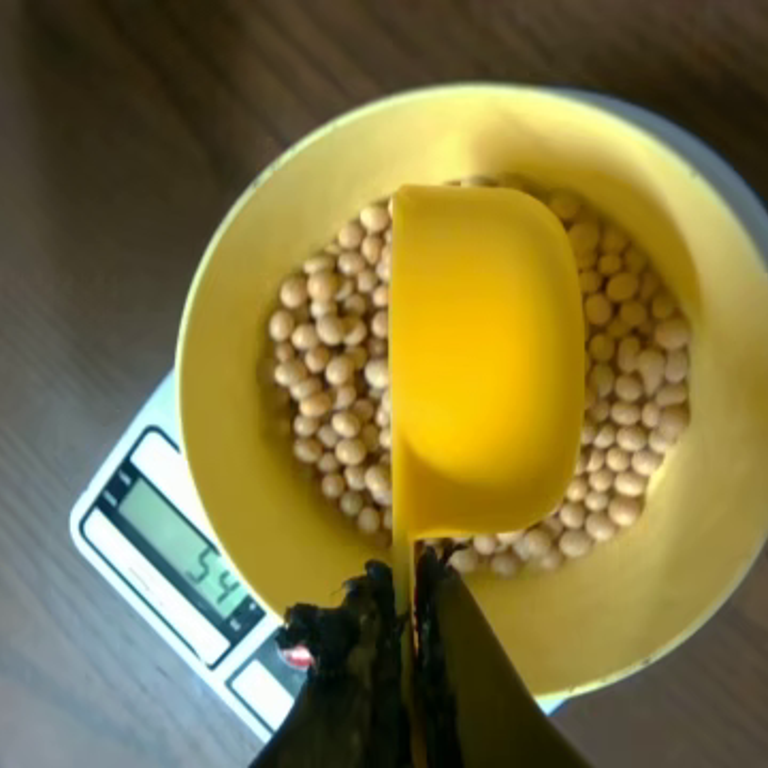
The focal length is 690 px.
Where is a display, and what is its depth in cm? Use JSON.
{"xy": [158, 521], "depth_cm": 22.5}
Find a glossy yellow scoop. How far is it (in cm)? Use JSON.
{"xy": [485, 329], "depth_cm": 9.9}
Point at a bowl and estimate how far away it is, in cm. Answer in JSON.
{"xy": [589, 619], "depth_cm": 14.6}
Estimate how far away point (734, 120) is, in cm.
19.0
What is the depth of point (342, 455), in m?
0.168
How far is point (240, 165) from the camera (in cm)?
22.5
